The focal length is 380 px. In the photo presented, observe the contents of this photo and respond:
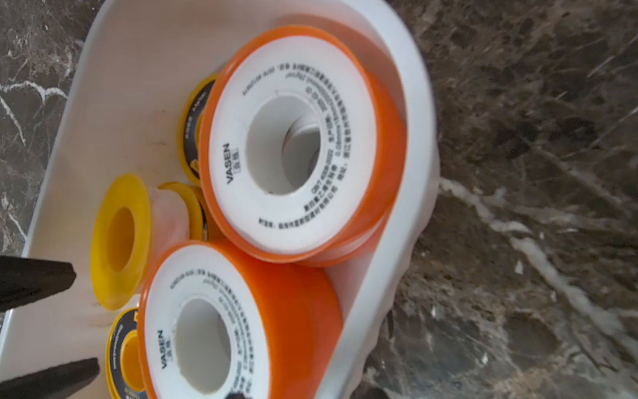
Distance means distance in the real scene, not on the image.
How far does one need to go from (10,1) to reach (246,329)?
0.432 m

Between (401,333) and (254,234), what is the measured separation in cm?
7.2

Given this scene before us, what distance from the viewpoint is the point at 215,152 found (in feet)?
0.464

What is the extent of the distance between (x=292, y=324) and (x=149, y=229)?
0.075 meters

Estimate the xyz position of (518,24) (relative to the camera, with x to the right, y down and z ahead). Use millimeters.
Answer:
(73, -60, 142)

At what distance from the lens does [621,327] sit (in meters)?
0.123

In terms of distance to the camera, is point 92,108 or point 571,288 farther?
point 92,108

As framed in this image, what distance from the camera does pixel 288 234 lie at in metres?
0.124

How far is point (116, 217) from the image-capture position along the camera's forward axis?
178mm

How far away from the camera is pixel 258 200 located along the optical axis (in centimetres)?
13.1

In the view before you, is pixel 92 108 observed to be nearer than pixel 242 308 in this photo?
No

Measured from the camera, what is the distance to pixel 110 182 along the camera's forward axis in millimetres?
185

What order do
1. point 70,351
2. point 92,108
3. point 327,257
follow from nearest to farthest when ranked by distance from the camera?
point 327,257, point 92,108, point 70,351

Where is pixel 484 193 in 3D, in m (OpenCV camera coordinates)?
(0.061, -0.002, 0.144)

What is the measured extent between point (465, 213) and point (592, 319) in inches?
1.93

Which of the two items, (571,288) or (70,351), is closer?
(571,288)

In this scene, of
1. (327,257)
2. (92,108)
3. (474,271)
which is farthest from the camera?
(92,108)

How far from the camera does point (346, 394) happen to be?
0.099 metres

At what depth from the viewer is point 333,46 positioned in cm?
11.5

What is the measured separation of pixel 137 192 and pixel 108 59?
0.057m

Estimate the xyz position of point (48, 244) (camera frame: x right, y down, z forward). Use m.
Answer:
(-0.132, 0.020, 0.180)

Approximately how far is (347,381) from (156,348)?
0.299 ft

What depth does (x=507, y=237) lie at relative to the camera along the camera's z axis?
0.140 metres
